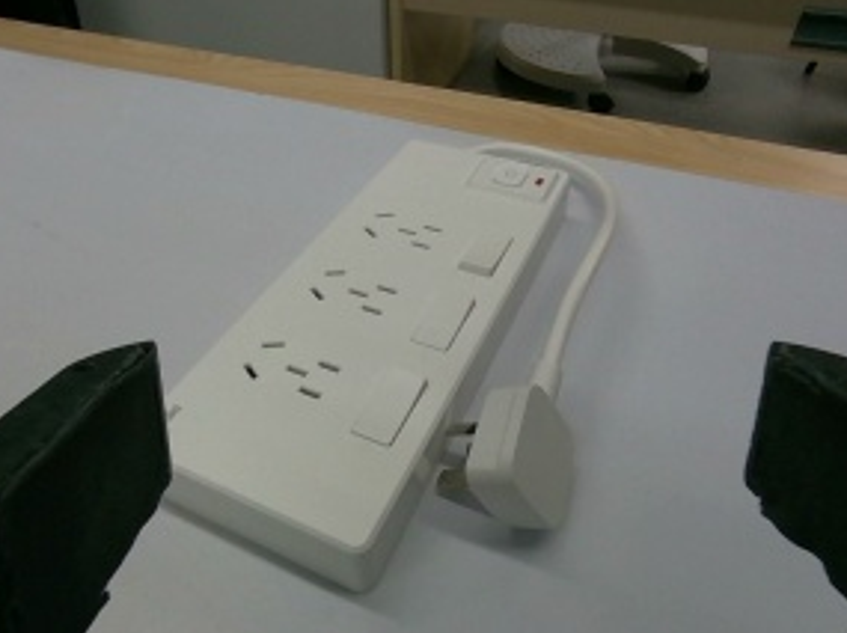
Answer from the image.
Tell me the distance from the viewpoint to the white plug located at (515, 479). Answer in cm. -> about 18.0 cm
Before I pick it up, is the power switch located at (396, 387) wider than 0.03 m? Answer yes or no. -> no
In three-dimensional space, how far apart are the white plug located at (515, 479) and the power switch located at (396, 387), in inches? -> about 2.0 in
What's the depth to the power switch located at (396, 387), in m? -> about 0.213 m
